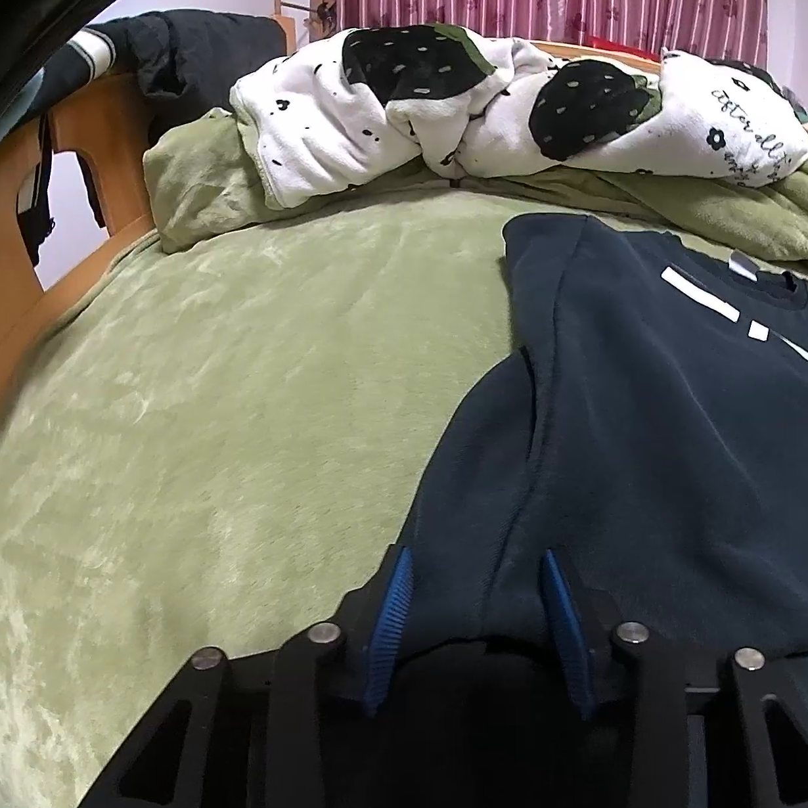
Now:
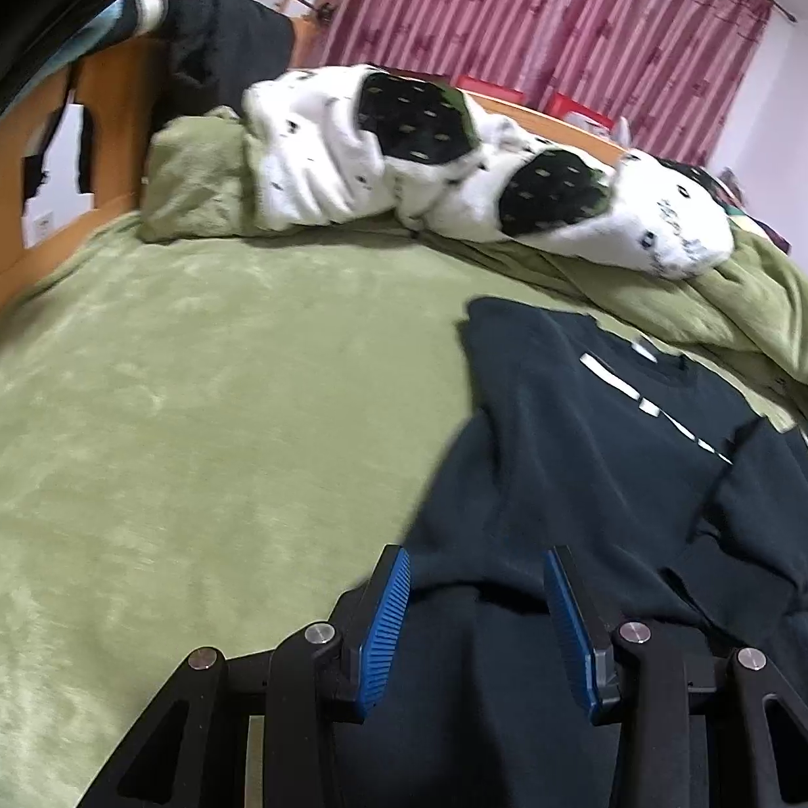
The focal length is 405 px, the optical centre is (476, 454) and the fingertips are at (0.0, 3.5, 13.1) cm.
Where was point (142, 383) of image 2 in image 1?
[135, 390]
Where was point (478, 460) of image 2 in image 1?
[507, 420]
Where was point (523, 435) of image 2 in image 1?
[570, 374]
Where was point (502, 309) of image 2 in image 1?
[544, 225]
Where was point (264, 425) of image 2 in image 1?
[238, 412]
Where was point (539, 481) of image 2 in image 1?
[594, 439]
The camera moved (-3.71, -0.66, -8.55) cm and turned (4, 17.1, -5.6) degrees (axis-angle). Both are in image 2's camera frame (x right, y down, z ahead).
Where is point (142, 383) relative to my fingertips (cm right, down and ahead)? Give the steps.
Same point in image 1: (135, 390)
Lens distortion: too large to triangulate
Estimated depth ≈ 21.0 cm
Right of the camera ≈ -23.6 cm
Down from the camera ≈ -5.1 cm
Offset = (right, down, depth) - fingertips = (-23.6, -5.1, 21.0) - (0.0, 3.5, 13.1) = (-23.6, -8.6, 7.9) cm
Between the fingers? no
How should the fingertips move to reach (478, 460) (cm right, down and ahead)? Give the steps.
Same point in image 1: (507, 420)
Lens distortion: small
Corrected for the turn = (507, 420) rotated by (-4, -17.1, 5.6) degrees = (387, 445)
Shift in x = 387 - 478 = -91 px
Pixels from centre = 387 - 476 = -89 px
Depth = (focal length · move right - pixels from centre · move ahead) / shift = (405 · (-3.71) - (-89) · (-8.55)) / (-91) = (-1502.55 - 760.95) / (-91) = -2263.5 / (-91) = 24.9 cm
Right of the camera = (x - centre x) · depth / focal length = (478 - 476) · 24.9 / 405 = 0.1 cm
Down from the camera = (y - centre y) · depth / focal length = (460 - 454) · 24.9 / 405 = 0.4 cm
Offset = (right, down, depth) - fingertips = (0.1, 0.4, 24.9) - (0.0, 3.5, 13.1) = (0.1, -3.1, 11.8) cm
Between the fingers? no
